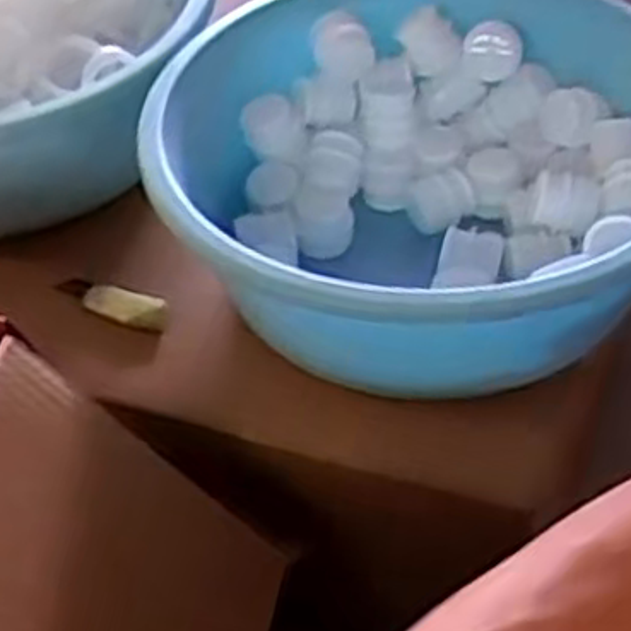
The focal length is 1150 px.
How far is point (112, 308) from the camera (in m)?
0.805
